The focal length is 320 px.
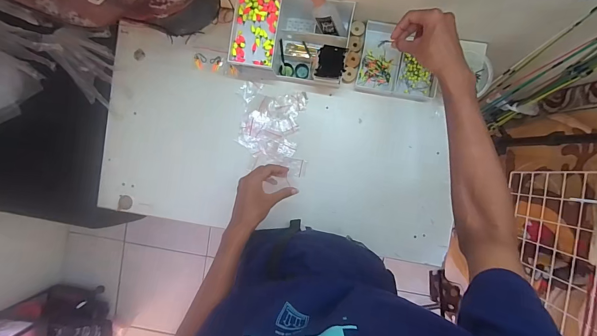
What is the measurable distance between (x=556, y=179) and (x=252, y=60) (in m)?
0.75

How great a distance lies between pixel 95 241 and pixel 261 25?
4.448 feet

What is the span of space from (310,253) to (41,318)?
1341 mm

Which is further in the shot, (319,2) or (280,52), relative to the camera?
(280,52)

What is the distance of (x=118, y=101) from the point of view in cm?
73.5

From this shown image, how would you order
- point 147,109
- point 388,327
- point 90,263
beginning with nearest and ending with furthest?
point 388,327
point 147,109
point 90,263

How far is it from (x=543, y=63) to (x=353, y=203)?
42.7 centimetres

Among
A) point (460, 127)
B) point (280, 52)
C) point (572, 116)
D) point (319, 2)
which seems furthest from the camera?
point (572, 116)

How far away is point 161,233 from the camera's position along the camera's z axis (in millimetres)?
1632

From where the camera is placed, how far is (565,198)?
0.70m

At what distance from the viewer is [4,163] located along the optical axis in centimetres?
74.7

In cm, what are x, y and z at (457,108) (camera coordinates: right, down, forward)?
(22.3, -8.3, 44.3)

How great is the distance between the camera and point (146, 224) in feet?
5.16

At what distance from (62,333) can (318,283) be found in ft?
4.74

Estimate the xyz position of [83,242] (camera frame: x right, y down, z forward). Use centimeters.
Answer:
(-98.8, 34.3, 145.5)

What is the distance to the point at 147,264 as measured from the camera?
159.9 centimetres

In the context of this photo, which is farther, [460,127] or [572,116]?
[572,116]

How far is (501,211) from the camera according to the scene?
1.284 ft

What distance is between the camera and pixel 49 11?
39.8 centimetres

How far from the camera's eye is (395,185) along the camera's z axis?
719 mm

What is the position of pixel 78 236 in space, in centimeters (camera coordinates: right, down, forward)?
(-100.9, 31.3, 145.1)

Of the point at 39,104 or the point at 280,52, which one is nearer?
the point at 280,52

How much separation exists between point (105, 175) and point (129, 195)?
71mm
